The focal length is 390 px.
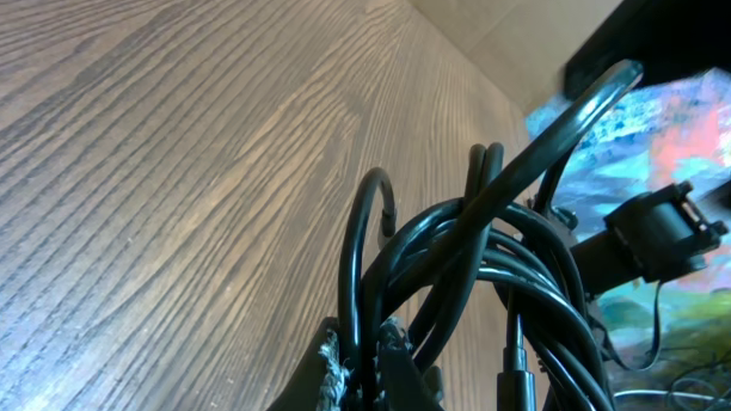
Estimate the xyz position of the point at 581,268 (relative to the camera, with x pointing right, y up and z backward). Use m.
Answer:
(0.246, -0.072, -0.441)

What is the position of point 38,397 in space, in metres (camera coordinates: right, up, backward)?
(-0.124, -0.073, -0.147)

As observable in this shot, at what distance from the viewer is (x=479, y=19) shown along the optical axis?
0.806 metres

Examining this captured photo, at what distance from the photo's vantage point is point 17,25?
225mm

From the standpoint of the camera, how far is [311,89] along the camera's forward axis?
1.272ft

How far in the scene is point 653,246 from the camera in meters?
0.378

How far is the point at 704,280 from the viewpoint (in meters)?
1.148

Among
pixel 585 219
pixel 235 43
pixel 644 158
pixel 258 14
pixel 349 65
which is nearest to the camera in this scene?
pixel 235 43

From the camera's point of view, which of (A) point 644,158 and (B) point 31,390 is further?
(A) point 644,158

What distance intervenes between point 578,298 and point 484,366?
0.727 feet

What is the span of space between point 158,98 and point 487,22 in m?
0.742

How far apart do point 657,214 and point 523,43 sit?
56.7 centimetres

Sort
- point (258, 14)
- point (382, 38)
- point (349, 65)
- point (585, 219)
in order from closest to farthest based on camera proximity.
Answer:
point (258, 14)
point (349, 65)
point (382, 38)
point (585, 219)

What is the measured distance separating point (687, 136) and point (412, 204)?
884 millimetres

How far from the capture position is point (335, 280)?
0.271 meters

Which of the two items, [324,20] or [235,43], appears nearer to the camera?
[235,43]

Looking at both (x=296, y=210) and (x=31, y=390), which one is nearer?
(x=31, y=390)

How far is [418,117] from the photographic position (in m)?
0.514

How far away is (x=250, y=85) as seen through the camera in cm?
33.0

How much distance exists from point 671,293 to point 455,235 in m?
1.478

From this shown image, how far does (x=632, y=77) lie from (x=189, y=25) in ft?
1.104

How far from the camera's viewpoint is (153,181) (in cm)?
22.5

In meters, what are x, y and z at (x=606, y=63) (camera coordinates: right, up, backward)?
(0.081, 0.048, -0.130)
